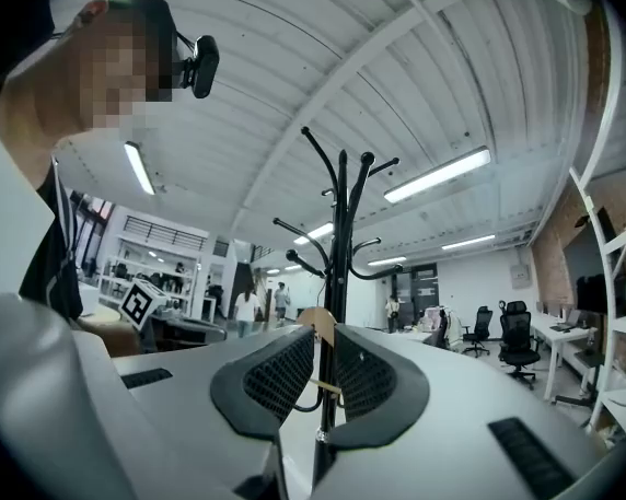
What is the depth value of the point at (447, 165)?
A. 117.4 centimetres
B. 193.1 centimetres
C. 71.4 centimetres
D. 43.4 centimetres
A
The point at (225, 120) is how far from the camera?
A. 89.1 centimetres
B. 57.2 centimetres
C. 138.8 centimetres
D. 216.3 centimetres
C
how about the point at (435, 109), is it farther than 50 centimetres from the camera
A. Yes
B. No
A
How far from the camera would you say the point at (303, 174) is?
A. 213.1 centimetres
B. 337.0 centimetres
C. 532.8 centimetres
A
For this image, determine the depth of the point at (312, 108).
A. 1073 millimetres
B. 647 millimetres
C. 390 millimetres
A
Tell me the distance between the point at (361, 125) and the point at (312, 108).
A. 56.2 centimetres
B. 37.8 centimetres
A
